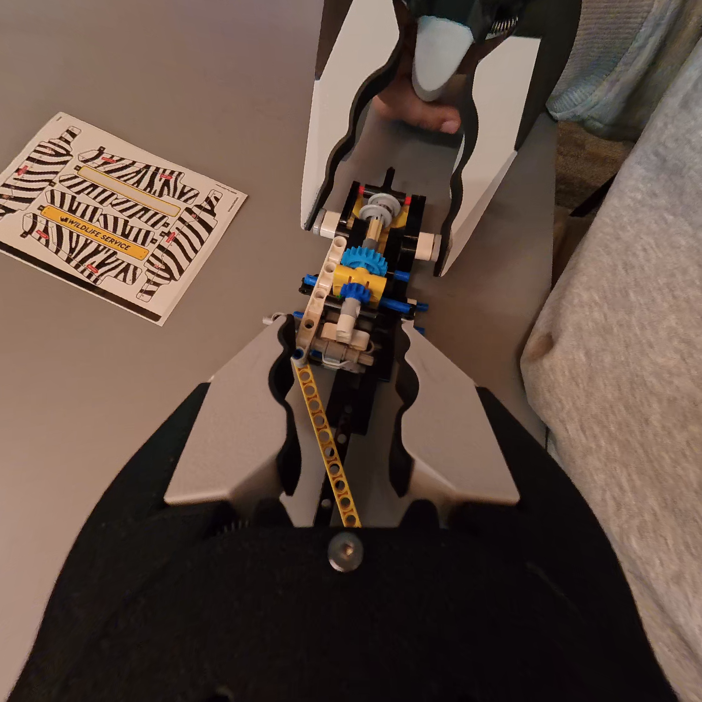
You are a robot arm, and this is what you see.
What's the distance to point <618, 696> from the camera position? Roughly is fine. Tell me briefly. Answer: The scene depth at point <618, 696> is 0.04 m.
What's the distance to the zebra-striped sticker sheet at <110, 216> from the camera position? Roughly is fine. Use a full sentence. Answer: The scene depth at the zebra-striped sticker sheet at <110, 216> is 0.19 m.
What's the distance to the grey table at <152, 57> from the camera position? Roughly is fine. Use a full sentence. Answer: The scene depth at the grey table at <152, 57> is 0.23 m.
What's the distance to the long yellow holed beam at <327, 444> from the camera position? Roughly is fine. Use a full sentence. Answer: The scene depth at the long yellow holed beam at <327, 444> is 0.14 m.
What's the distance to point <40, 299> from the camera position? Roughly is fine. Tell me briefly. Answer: The scene depth at point <40, 299> is 0.17 m.
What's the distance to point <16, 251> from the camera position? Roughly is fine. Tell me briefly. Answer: The scene depth at point <16, 251> is 0.18 m.
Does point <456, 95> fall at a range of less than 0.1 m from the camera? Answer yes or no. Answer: no
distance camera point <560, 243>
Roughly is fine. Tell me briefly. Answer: Looking through the camera, point <560, 243> is about 0.23 m away.
